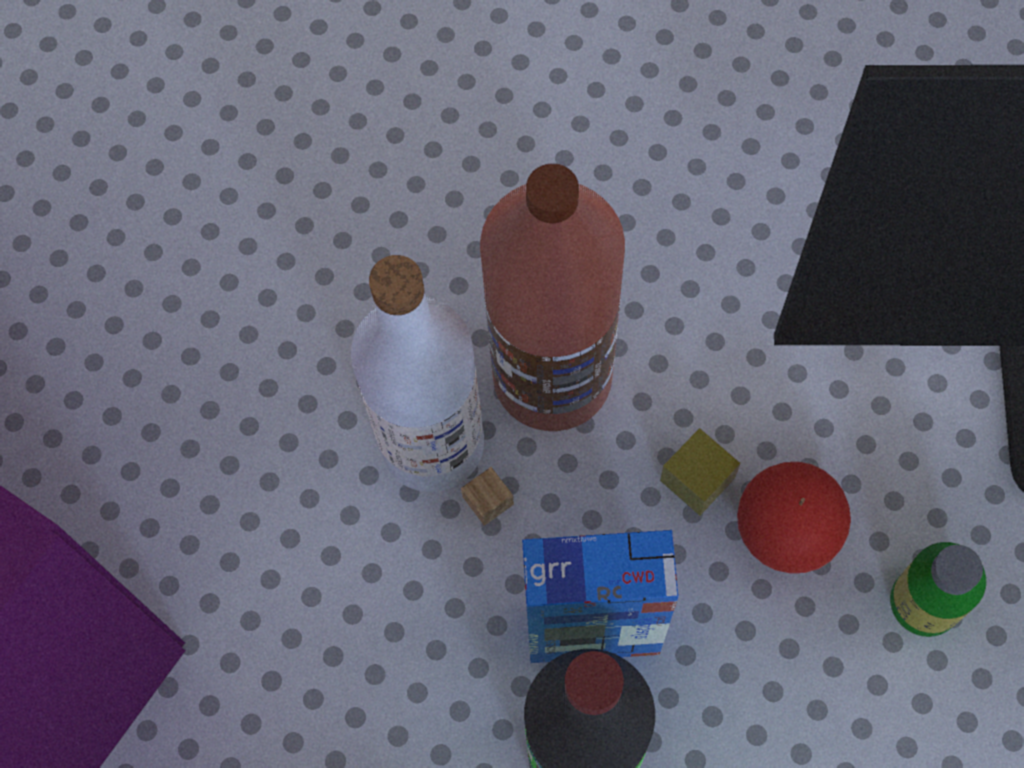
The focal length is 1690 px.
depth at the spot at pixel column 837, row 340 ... 44.4 inches.
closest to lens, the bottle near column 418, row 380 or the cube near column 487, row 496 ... The bottle.
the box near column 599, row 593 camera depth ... 39.2 inches.
